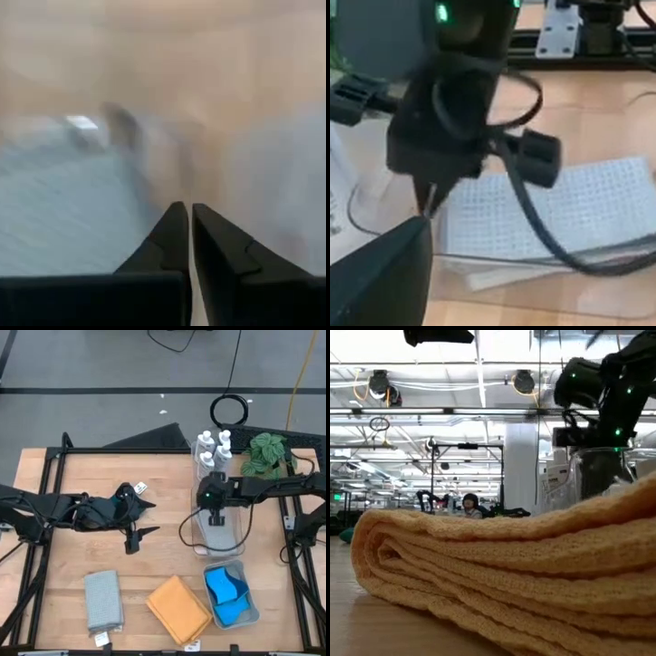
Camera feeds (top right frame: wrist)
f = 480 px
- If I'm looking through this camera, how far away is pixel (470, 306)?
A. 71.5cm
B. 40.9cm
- B.
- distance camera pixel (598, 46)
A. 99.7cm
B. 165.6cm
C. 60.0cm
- C.
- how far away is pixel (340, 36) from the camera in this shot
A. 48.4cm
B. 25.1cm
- B.
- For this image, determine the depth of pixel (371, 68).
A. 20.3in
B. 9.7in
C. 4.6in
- B.
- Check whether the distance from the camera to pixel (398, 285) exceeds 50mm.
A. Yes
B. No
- A.
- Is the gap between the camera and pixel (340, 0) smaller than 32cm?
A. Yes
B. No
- A.
